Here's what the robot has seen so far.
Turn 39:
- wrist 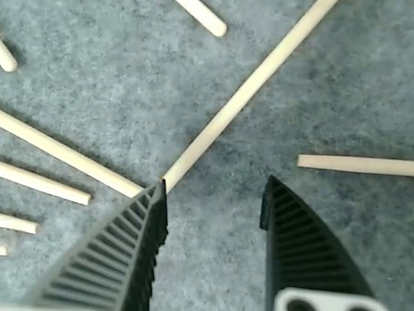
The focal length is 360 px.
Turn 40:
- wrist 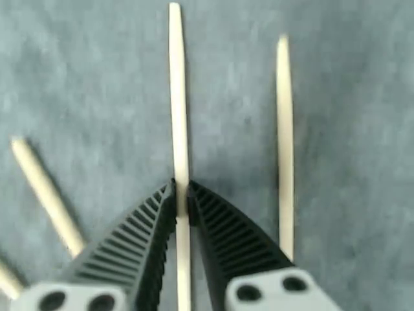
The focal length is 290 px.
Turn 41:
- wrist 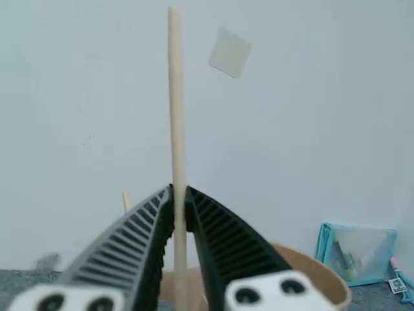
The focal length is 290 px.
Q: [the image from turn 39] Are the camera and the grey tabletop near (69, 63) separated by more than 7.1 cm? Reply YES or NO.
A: YES
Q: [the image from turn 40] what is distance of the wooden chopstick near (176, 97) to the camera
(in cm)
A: 11.9 cm
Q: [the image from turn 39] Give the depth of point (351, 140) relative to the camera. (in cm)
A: 13.4 cm
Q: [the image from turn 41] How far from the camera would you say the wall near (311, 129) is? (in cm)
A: 49.3 cm
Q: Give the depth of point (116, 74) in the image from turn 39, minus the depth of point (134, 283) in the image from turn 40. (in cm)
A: 6.1 cm
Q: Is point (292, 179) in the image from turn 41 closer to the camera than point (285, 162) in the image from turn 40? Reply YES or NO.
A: NO
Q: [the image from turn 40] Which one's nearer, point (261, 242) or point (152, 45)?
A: point (261, 242)
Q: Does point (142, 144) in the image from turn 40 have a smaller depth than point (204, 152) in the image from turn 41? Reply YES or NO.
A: YES
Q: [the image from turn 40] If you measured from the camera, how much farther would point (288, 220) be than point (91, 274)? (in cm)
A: 4.9 cm
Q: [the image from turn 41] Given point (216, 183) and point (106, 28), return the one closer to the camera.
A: point (106, 28)
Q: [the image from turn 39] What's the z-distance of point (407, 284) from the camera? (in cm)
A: 13.8 cm
